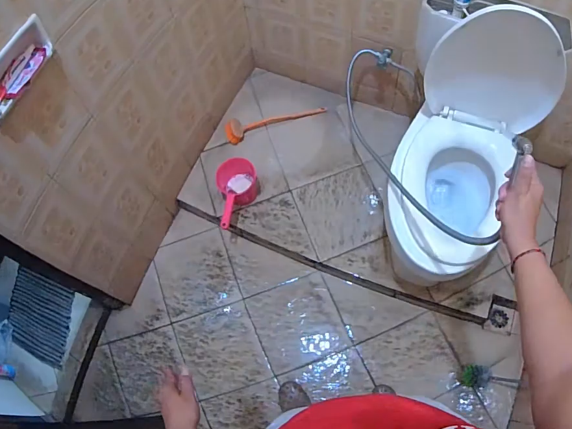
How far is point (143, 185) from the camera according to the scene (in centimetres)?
130.4

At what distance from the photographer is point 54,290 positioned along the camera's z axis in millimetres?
1455

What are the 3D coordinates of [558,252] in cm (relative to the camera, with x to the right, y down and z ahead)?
(99.4, 17.8, 123.4)

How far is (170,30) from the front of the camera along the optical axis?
3.548ft

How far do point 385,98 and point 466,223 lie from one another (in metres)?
0.675

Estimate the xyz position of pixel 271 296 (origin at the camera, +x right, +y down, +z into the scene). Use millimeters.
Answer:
(-61, 298, 1433)

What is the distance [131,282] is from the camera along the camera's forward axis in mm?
1433

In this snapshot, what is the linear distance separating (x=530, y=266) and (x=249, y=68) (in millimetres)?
1511

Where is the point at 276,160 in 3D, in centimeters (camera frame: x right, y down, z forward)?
(-3.6, -20.8, 156.1)

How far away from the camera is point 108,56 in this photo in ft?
2.957

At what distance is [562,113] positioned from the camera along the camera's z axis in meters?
1.205

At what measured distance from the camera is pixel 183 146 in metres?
1.442

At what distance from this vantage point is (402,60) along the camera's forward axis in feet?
4.187

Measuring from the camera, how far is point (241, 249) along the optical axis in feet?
4.932

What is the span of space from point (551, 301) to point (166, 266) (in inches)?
53.34
